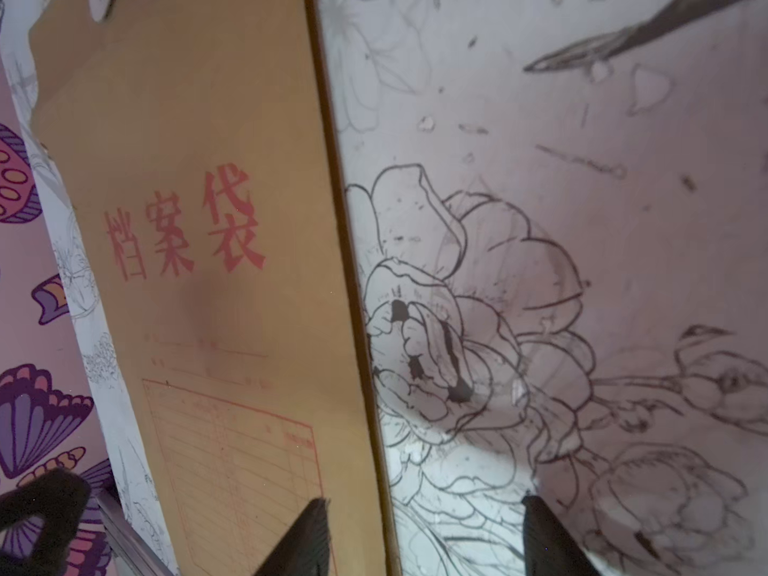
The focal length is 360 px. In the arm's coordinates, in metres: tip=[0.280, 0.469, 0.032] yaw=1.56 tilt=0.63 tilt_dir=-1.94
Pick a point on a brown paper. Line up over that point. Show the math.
Brown paper: at (178, 118)
Where the gripper would land: (462, 476)
Error right in the picture ≈ -0.134 m
Error up in the picture ≈ 0.109 m
Picture right, in the arm's axes = (cos(yaw), sin(yaw)) = (cos(1.56), sin(1.56)) = (0.011, 1.000)
Picture up, in the arm's axes = (-sin(yaw), cos(yaw)) = (-1.000, 0.011)
Move = error right * picture right + error up * picture up = -0.134 * (0.011, 1.000) + 0.109 * (-1.000, 0.011) = (-0.110, -0.133) m
New position = tip + move = (0.280, 0.469) + (-0.110, -0.133) = (0.170, 0.336) m
Length of the move = sqrt((-0.110)^2 + (-0.133)^2) = 0.173 m
Lined up already (within 0.02 m)? 0.173 >= 0.02, so no
